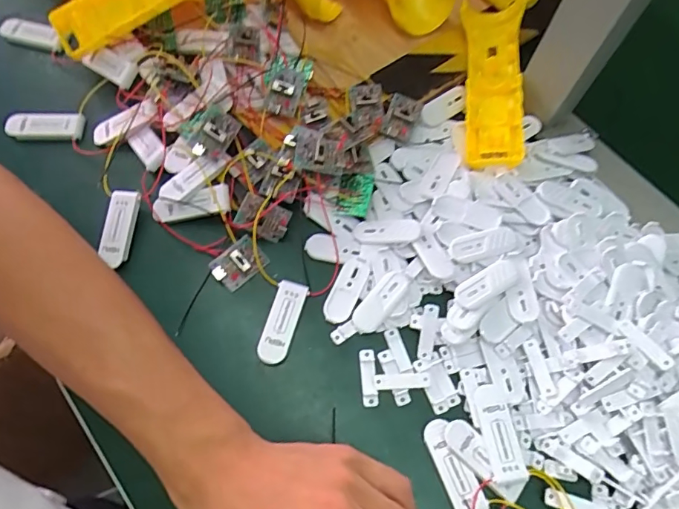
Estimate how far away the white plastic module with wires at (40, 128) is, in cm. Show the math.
Opposite edges: (4, 126), (84, 126)
Physical size ≈ 6.5 cm
Apparent size = 84 - 4 = 80 px
Focal length ≈ 490 px
Distance = focal length × physical size / apparent size = 490 × 6.5 / 80 = 39.8 cm
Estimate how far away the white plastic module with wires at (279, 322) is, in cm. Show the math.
Opposite edges: (295, 283), (268, 364)
Physical size ≈ 5.9 cm
Apparent size = √((295 - 268)² + (364 - 283)²) = 85 px
Distance = focal length × physical size / apparent size = 490 × 5.9 / 85 = 34.0 cm
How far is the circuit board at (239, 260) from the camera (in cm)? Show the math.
Opposite edges: (221, 283), (261, 250)
Physical size ≈ 3.7 cm
Apparent size = √((261 - 221)² + (283 - 250)²) = 52 px
Distance = focal length × physical size / apparent size = 490 × 3.7 / 52 = 34.9 cm
